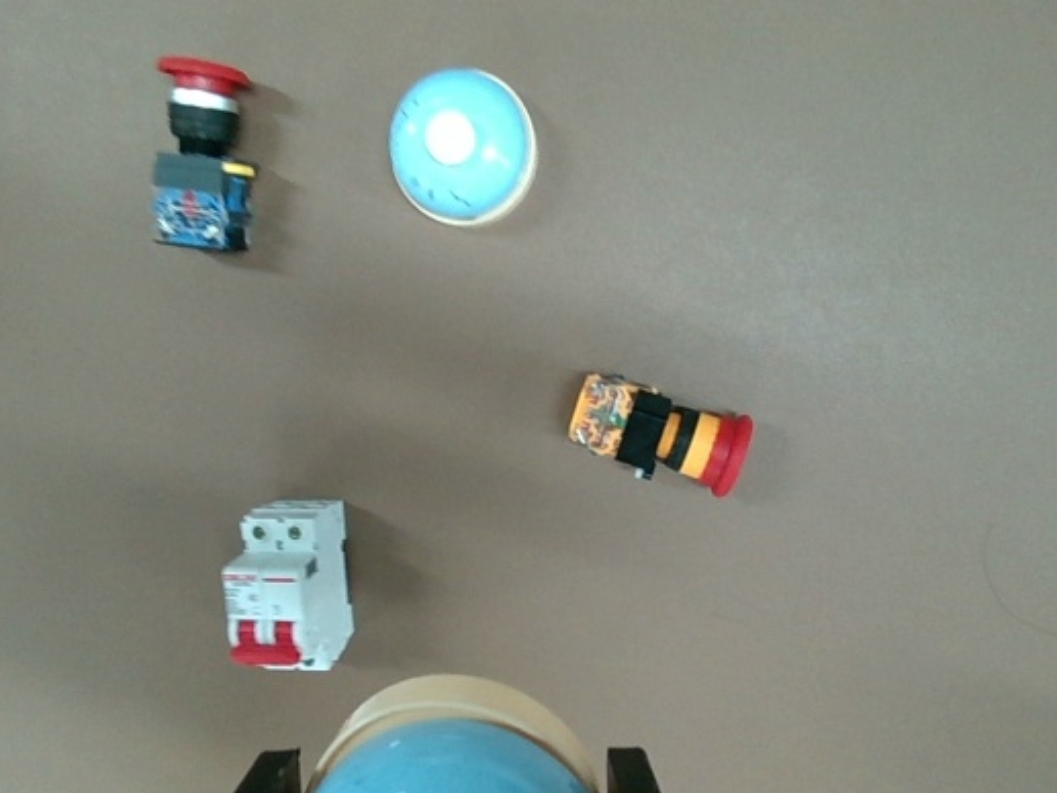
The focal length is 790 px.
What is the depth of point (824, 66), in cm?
32.6
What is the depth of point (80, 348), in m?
0.403
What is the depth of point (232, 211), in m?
0.355
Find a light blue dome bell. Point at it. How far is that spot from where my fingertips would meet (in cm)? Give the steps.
Where the fingertips would meet: at (451, 781), depth: about 16.4 cm
Light blue dome bell: at (461, 131), depth: about 32.0 cm
Ahead = object depth - fingertip depth = 32.0 - 16.4 = 15.6 cm
Right of the fingertips: about -0.6 cm
Down from the fingertips: about -20.7 cm
Straight-line distance = sqrt(ahead^2 + right^2 + down^2) = sqrt(15.6^2 + (-0.6)^2 + (-20.7)^2) = 25.9 cm
